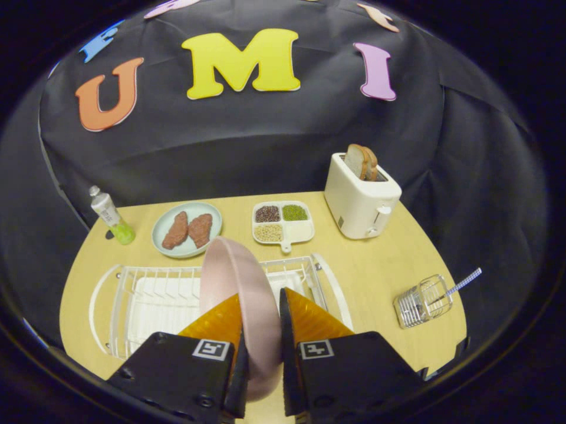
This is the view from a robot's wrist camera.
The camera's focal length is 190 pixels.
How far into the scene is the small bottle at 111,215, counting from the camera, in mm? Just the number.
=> 340
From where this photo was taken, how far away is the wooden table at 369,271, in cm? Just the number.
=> 39.4
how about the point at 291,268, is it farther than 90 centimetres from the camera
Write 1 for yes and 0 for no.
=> 0
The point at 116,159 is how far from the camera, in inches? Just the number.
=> 18.1
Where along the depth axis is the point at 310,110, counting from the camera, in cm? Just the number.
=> 53.7
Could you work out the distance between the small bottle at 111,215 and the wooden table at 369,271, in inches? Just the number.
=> 26.4
